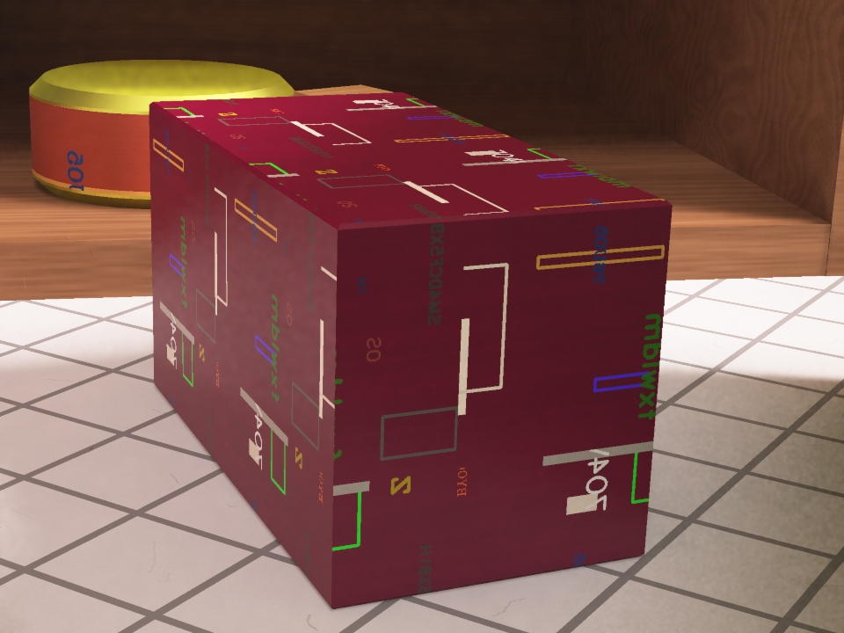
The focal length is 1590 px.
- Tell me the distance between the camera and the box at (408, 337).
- 0.269 metres
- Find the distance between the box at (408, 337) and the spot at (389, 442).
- 0.019 metres
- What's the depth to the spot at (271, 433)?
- 0.302 metres
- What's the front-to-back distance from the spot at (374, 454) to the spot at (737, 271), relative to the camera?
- 0.224 metres
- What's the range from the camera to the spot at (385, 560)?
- 0.280 metres
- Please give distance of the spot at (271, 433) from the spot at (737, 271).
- 0.236 metres
